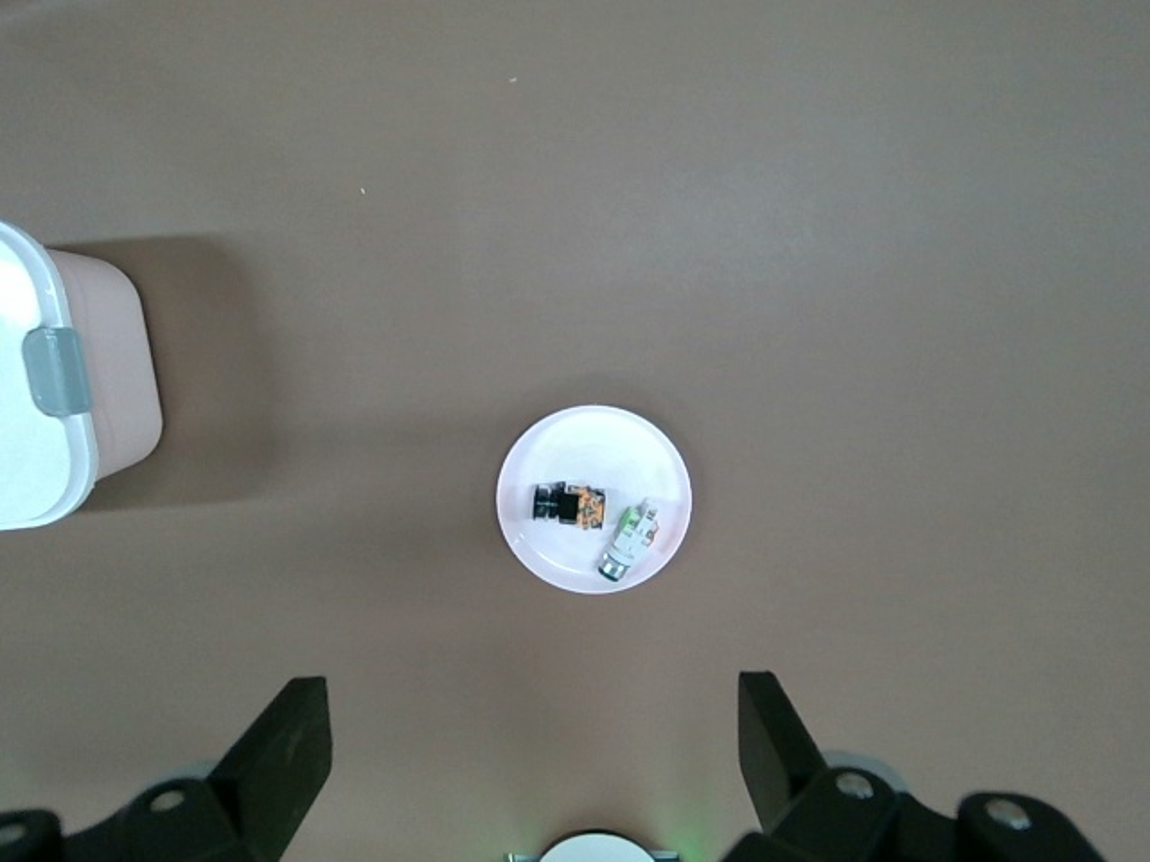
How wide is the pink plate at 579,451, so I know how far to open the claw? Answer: 18.8 cm.
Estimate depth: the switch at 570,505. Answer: 64.8 cm.
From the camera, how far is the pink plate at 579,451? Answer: 66.3 cm.
